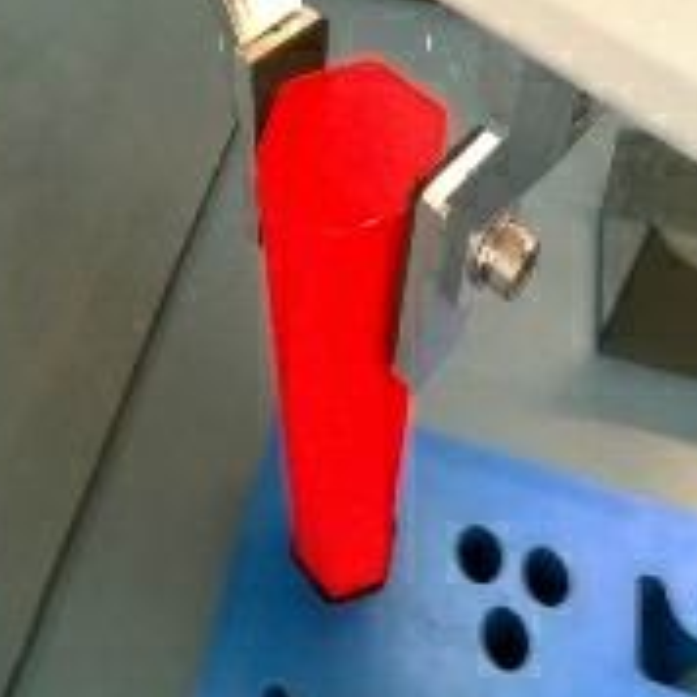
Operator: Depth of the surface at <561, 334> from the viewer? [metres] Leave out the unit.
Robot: 0.361
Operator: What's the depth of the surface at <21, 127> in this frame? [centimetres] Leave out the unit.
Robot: 30.5
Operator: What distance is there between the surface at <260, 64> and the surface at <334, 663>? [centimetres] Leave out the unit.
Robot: 16.6
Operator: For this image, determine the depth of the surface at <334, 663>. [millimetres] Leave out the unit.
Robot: 227
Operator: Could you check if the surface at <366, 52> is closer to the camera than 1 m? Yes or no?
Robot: yes
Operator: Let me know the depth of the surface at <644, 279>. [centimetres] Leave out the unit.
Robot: 31.5
